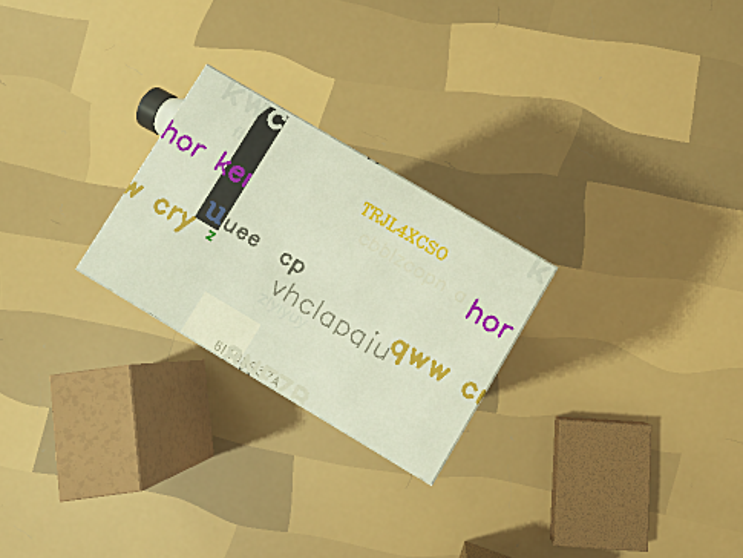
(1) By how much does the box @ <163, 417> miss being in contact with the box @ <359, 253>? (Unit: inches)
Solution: 2.2
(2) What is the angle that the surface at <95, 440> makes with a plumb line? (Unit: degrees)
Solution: 90
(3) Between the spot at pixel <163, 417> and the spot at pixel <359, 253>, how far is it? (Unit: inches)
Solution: 9.0
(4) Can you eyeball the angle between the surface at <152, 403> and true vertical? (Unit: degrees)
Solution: 0
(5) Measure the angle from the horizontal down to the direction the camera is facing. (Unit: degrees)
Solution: 82
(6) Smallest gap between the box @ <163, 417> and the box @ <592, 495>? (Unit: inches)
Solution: 9.3
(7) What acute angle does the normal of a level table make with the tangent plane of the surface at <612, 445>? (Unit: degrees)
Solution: 90
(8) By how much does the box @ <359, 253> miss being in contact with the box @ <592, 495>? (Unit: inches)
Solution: 2.8
